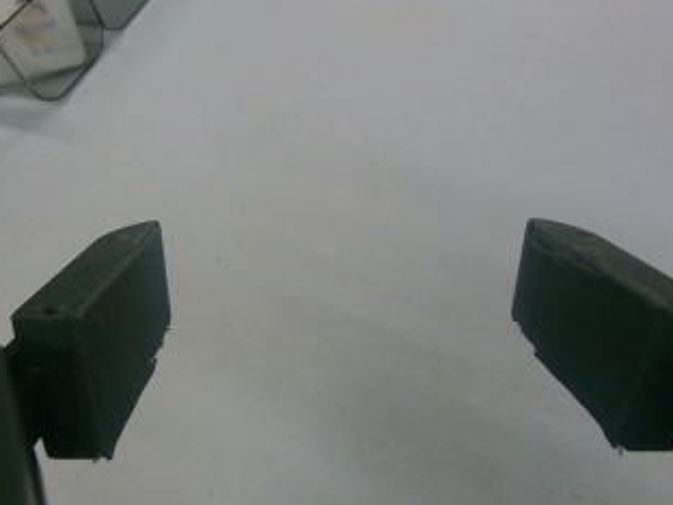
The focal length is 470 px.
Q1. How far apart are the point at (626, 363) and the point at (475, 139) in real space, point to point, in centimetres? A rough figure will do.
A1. 14 cm.

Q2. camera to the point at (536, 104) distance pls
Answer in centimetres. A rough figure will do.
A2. 21 cm.

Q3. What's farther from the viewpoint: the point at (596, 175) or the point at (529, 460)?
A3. The point at (596, 175).

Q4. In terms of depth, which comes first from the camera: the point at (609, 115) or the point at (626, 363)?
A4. The point at (626, 363).

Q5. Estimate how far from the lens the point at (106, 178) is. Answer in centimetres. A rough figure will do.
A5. 20 cm.

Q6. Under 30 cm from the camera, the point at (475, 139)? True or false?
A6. True.

